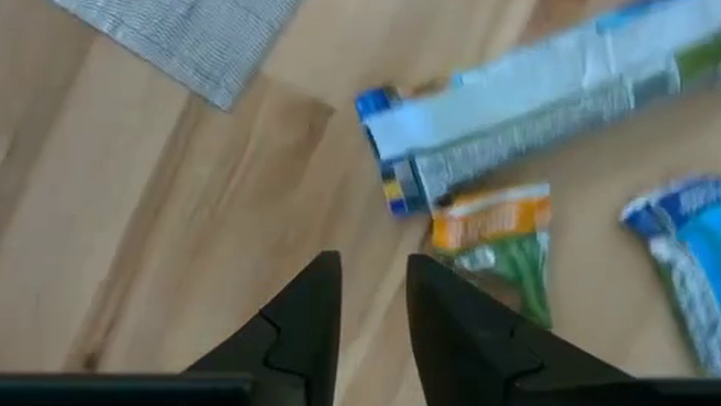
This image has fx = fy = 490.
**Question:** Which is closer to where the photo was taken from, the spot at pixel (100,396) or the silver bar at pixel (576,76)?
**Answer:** The spot at pixel (100,396).

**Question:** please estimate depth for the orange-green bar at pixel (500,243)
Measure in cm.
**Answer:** 16.2 centimetres.

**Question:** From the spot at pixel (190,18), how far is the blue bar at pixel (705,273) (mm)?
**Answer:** 187 millimetres.

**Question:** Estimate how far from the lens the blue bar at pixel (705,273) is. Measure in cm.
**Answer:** 16.7 centimetres.

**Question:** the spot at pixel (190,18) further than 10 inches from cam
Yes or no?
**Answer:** No.

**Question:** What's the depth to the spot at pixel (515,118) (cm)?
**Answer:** 15.5 centimetres.

